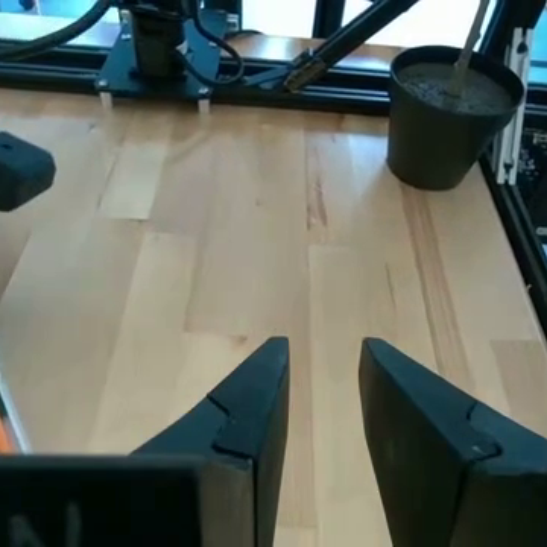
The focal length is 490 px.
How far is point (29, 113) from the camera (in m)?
0.52
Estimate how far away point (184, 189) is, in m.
0.46
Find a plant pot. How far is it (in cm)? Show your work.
Position in the image: (444, 128)
Endpoints: (390, 116), (510, 119)
Size in the image = sqrt((510 - 390)**2 + (119 - 116)**2) = 120 px
True size ~ 10.3 cm
Distance = focal length * true size / size in the image = 490 * 10.3 / 120 = 42.1 cm
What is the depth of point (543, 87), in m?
0.59
